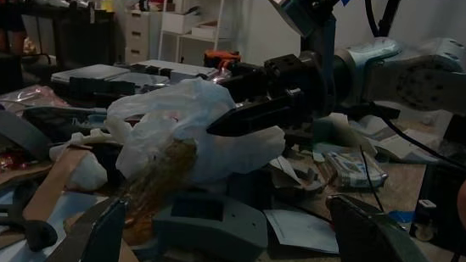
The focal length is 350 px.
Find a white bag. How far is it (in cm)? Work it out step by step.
Location: (178, 112)
Opposite edges: (183, 83), (207, 181)
Apparent span = sqrt((207 - 183)**2 + (181 - 83)**2) = 101 px
True span ~ 9.9 cm
Depth = focal length * true span / apparent span = 350 * 9.9 / 101 = 34.3 cm
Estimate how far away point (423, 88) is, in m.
0.318
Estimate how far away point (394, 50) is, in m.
0.332
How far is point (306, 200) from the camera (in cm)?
40.7
